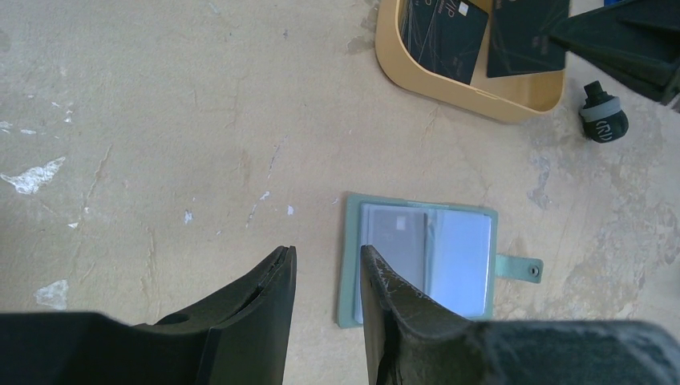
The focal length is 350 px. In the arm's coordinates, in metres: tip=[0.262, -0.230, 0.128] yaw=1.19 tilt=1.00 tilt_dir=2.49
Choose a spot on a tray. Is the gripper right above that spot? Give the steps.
Tray: at (513, 108)
Where the gripper would land: (272, 246)
Error right in the image ≈ 0.204 m
Error up in the image ≈ 0.123 m
Image right, in the arm's axes = (cos(yaw), sin(yaw)) = (cos(1.19), sin(1.19)) = (0.372, 0.928)
Image up, in the arm's axes = (-sin(yaw), cos(yaw)) = (-0.928, 0.372)
Move = error right × image right + error up × image up = 0.204 × (0.372, 0.928) + 0.123 × (-0.928, 0.372) = (-0.038, 0.235) m
New position = tip + move = (0.262, -0.230) + (-0.038, 0.235) = (0.224, 0.005) m
Length of the move = √((-0.038)² + 0.235²) = 0.238 m
Lined up (within 0.02 m)? 0.238 ≥ 0.02, so no
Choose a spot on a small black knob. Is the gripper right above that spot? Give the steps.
Small black knob: at (603, 116)
Where the gripper would land: (272, 246)
Error right in the image ≈ 0.349 m
Error up in the image ≈ 0.139 m
Image right, in the arm's axes = (cos(yaw), sin(yaw)) = (cos(1.19), sin(1.19)) = (0.372, 0.928)
Image up, in the arm's axes = (-sin(yaw), cos(yaw)) = (-0.928, 0.372)
Move = error right × image right + error up × image up = 0.349 × (0.372, 0.928) + 0.139 × (-0.928, 0.372) = (0.001, 0.376) m
New position = tip + move = (0.262, -0.230) + (0.001, 0.376) = (0.263, 0.146) m
Length of the move = √(0.001² + 0.376²) = 0.376 m
Lined up (within 0.02 m)? 0.376 ≥ 0.02, so no
